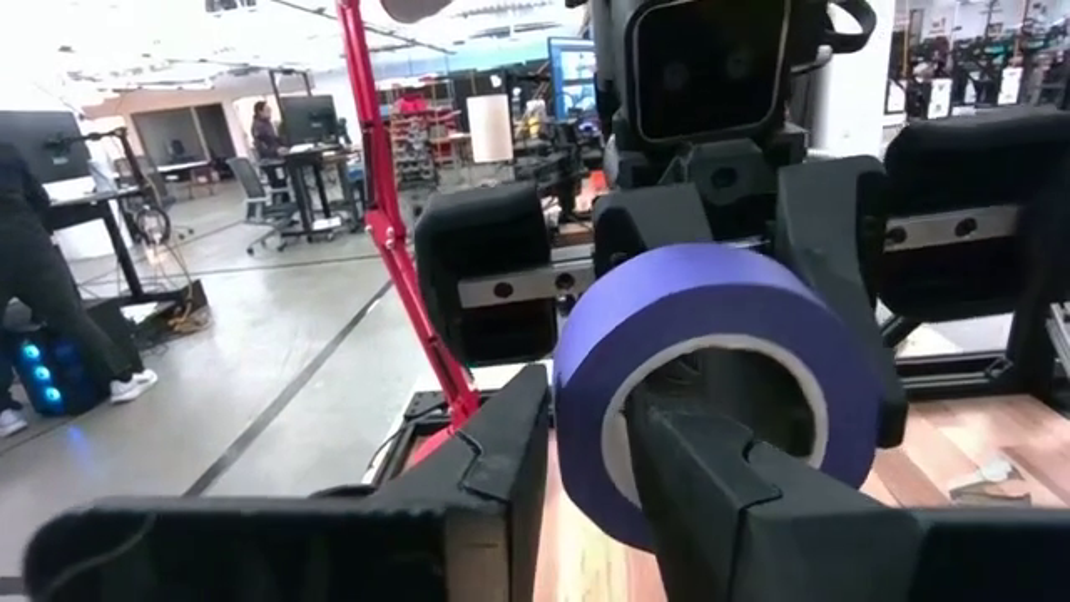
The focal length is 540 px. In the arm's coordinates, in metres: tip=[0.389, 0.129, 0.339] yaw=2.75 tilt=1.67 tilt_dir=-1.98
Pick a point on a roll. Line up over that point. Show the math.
Roll: pixel (719, 318)
Where the gripper would land: (588, 400)
Gap right in the image ≈ 0.023 m
Gap up in the image ≈ -0.012 m, ignoring height (the point only appears above the landing spot because of the viewpoint)
Image right, in the arm's axes = (cos(yaw), sin(yaw)) = (cos(2.75), sin(2.75)) = (-0.924, 0.382)
Image up, in the arm's axes = (-sin(yaw), cos(yaw)) = (-0.382, -0.924)
Move = gap right × image right + gap up × image up = 0.023 × (-0.924, 0.382) + (-0.012) × (-0.382, -0.924) = (-0.017, 0.020) m
New position = tip + move = (0.389, 0.129) + (-0.017, 0.020) = (0.372, 0.149) m
Distance to move = √((-0.017)² + 0.020²) = 0.026 m
Lined up before moving (within 0.02 m)? 0.026 ≥ 0.02, so no
